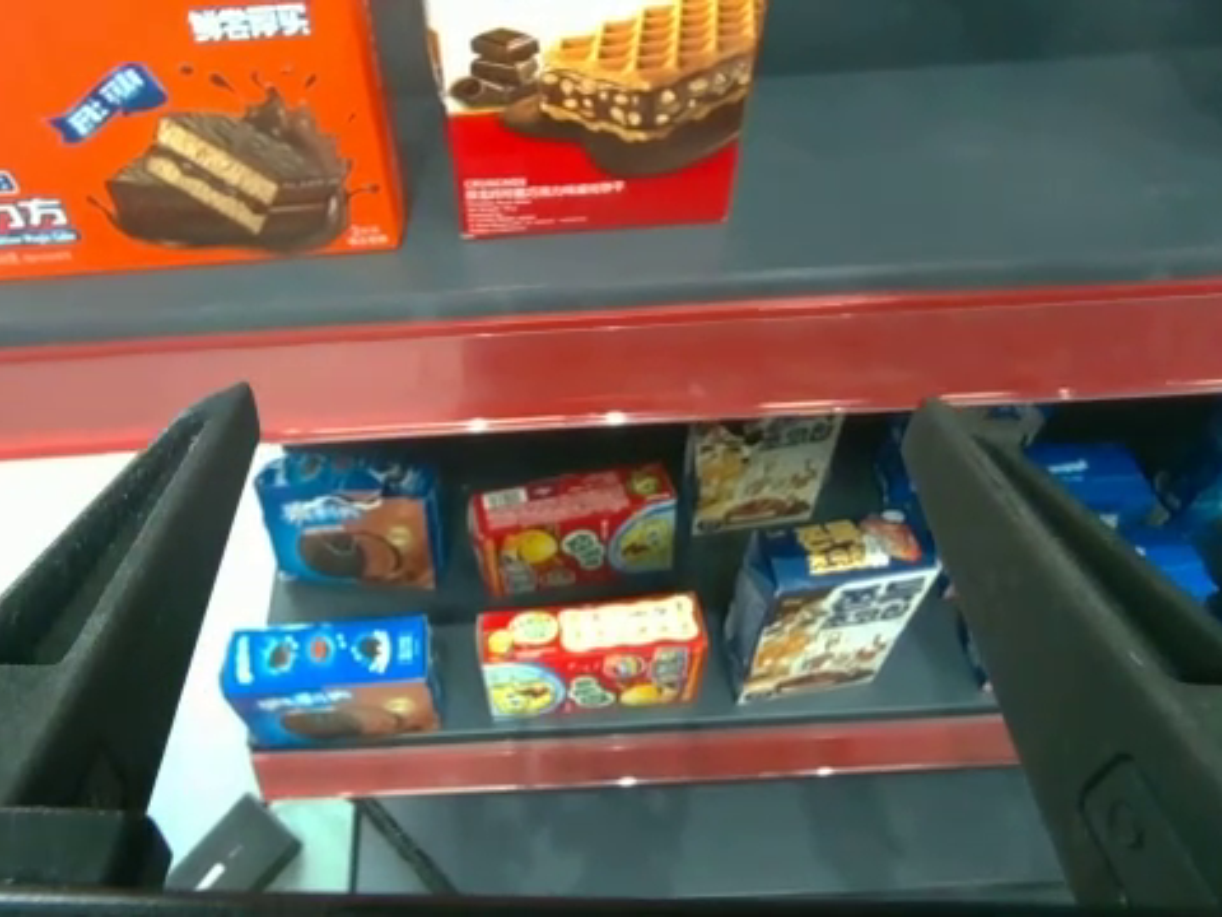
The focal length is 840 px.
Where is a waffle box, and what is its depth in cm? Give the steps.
Pixel: (596, 87)
Edge pixels: (449, 118), (742, 118)
Span in the image = 742 - 449 = 293 px
Real span: about 9.0 cm
Distance = focal length * real span / span in the image = 840 * 9.0 / 293 = 25.8 cm
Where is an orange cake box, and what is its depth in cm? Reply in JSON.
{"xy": [70, 136], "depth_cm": 24.1}
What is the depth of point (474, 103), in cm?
24.4
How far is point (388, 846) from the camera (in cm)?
89.0
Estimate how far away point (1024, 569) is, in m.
0.096
